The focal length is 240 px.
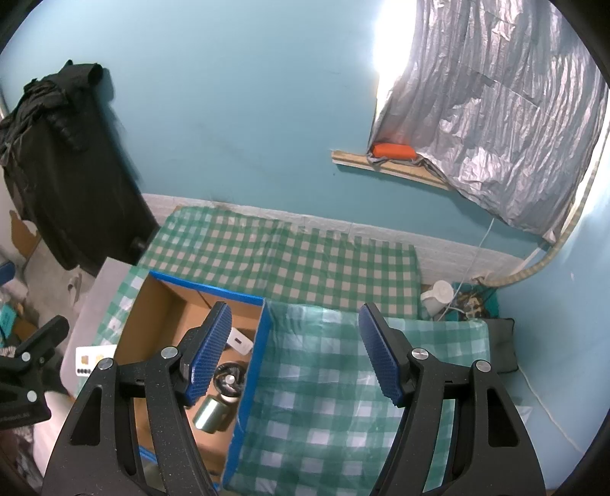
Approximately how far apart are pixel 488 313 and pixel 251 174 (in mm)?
1470

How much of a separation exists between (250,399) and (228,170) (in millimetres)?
779

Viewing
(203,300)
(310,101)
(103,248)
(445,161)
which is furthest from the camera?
(103,248)

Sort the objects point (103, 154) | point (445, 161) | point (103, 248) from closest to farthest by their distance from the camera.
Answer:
1. point (445, 161)
2. point (103, 154)
3. point (103, 248)

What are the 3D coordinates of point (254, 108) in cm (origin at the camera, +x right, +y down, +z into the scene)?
(-12.4, -41.9, 62.2)

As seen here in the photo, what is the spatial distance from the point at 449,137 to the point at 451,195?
0.21m

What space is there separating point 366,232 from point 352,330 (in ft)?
1.96

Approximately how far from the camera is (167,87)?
573 millimetres

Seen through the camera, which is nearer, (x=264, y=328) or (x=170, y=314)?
(x=264, y=328)

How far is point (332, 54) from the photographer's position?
0.45 metres

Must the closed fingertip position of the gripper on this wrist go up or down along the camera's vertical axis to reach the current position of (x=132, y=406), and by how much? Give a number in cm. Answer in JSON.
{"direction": "down", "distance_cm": 2.3}

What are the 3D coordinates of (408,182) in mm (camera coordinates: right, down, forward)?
(381, -217, 707)

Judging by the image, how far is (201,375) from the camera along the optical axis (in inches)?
2.85

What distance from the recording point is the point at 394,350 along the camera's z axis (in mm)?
78

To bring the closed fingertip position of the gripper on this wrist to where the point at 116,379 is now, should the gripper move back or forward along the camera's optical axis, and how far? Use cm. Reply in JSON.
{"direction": "back", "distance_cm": 7.6}

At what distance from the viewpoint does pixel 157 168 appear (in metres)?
0.90

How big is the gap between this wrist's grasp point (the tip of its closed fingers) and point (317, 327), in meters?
0.31

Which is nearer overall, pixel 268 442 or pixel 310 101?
pixel 268 442

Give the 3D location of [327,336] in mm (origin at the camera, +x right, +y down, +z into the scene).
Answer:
(58, 163, 406)

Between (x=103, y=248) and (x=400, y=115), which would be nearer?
(x=400, y=115)

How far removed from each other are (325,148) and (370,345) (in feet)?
2.28

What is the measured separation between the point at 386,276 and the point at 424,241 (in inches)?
9.98

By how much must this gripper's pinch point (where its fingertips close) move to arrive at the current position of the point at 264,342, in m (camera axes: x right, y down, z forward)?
(-0.054, 0.125, 0.243)

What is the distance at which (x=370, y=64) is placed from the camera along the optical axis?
0.45 metres

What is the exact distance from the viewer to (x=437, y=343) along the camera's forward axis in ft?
1.25

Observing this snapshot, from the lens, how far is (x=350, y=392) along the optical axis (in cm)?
34.3

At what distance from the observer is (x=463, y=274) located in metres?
1.01
